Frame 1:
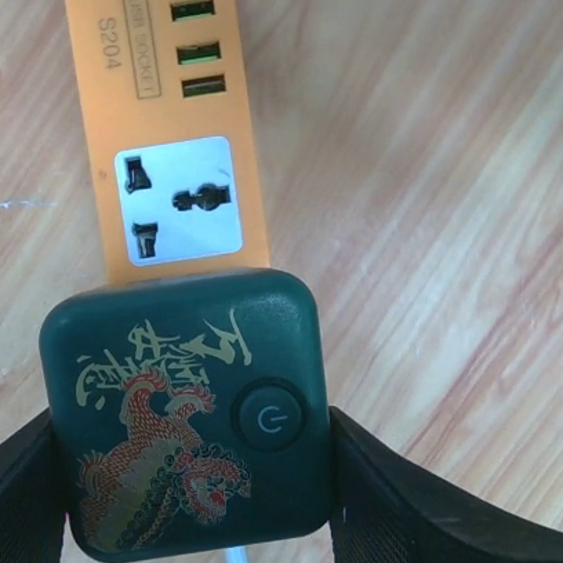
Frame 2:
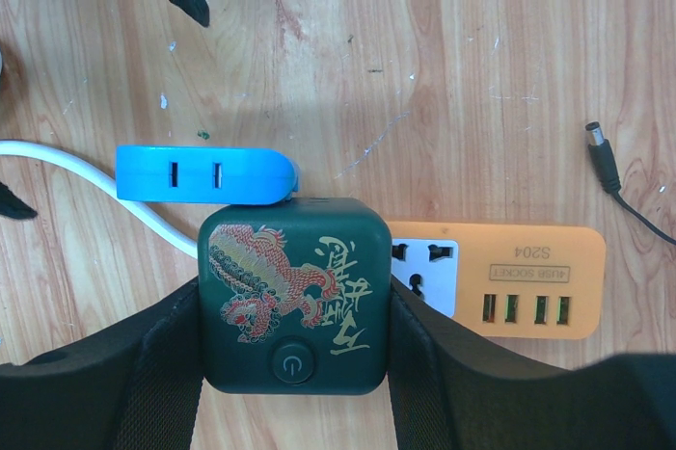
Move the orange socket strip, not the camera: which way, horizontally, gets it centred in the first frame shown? Right
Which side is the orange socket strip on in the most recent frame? Right
